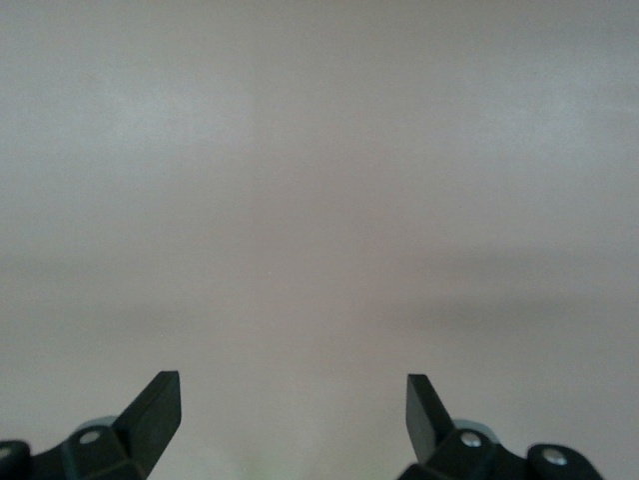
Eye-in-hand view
does the camera sit more than 9.4 in from the point at 156,80
=> yes
Between the point at 568,233 and the point at 446,138, how far is it?
=> roughly 8.7 in
Tell me the distance from the viewpoint to the point at 390,318.
=> roughly 22.5 in
Say the depth of the point at 512,386.
=> roughly 23.1 in
In three-dimensional space, how far apart are the point at 390,318 and the point at 156,80?
=> roughly 18.4 in
Is it more than 10 in from the camera to the point at 210,206?
=> yes
What's the z-distance of the point at 509,228 from the camera?
=> roughly 21.4 in
Tell me the distance from the camera to the point at 568,233.
=> roughly 21.4 in
